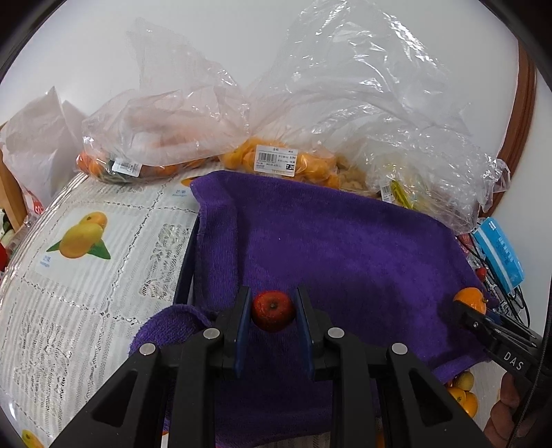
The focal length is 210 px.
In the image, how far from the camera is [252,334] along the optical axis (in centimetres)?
12.6

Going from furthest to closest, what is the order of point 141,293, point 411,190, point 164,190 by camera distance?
point 411,190 > point 164,190 > point 141,293

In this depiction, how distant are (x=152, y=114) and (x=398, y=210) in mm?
303

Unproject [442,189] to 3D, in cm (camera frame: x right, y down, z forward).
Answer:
(24.1, -7.1, 22.1)

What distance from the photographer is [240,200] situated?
20.0 centimetres

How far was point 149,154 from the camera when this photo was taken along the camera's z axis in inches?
7.53

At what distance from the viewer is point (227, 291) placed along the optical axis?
136mm

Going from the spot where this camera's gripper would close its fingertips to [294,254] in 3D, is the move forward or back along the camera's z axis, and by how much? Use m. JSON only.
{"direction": "forward", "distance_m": 0.056}

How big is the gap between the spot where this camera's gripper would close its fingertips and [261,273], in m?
0.04

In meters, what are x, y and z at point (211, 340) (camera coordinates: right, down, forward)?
(-0.023, 0.039, 0.072)

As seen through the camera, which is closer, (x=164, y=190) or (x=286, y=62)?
(x=286, y=62)

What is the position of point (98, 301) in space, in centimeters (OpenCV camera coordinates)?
(-13.2, 4.7, 11.5)

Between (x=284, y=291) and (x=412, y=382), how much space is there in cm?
11.6

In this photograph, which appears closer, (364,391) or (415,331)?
(364,391)

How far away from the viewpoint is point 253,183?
203mm

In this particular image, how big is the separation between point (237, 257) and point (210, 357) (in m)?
0.09

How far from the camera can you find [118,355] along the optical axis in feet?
0.31

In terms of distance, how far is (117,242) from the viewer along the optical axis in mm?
156

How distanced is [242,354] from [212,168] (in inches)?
9.67

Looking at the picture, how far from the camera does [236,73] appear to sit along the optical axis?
26.6 cm

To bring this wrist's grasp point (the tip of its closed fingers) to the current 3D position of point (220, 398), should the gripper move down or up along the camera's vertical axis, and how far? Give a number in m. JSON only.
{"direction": "down", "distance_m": 0.056}

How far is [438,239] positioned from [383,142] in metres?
0.16

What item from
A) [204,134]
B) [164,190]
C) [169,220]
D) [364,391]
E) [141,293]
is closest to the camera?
[364,391]

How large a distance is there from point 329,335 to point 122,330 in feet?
0.43

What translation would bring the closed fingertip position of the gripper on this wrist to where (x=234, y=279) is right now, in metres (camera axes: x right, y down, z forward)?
(-0.026, -0.007, 0.014)

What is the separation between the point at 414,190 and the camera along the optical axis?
238 mm

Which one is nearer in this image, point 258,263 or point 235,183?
point 258,263
